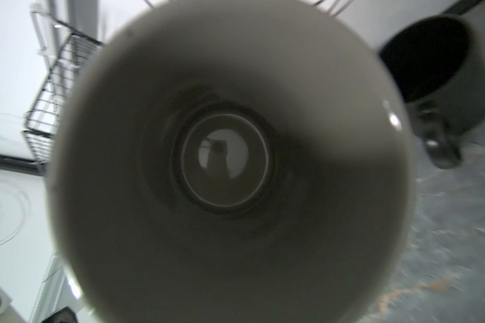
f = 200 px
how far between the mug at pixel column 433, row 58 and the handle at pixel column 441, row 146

~10.6 centimeters.

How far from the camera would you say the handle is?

~17.4 centimeters.

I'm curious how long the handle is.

~5.9 centimeters.

